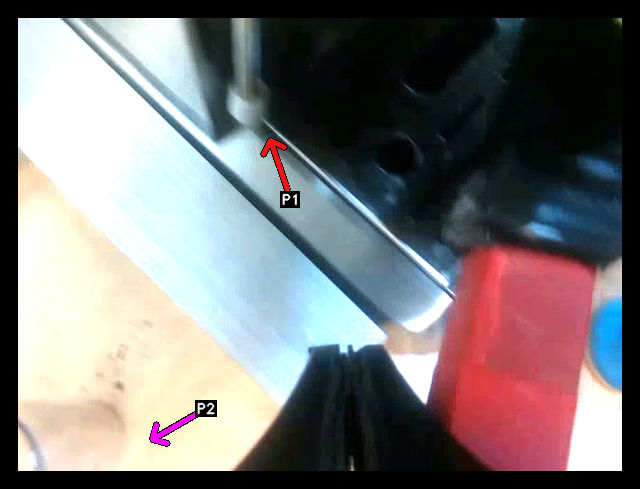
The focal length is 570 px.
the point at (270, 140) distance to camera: 24.2 centimetres
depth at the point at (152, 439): 26.5 centimetres
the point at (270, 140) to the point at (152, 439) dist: 14.7 centimetres
